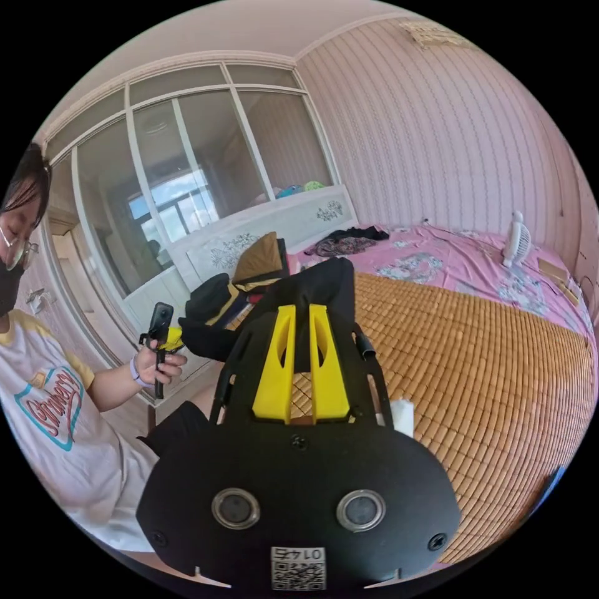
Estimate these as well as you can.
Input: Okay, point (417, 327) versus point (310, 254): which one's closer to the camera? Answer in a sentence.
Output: The closer one is point (417, 327).
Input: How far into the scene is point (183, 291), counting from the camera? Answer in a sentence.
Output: It's roughly 3.6 feet from the lens.
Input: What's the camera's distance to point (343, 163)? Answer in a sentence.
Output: Its depth is about 5.2 feet.
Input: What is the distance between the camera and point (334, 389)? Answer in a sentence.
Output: I'd estimate 0.2 feet.
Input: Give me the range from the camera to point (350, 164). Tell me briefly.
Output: About 5.0 feet.
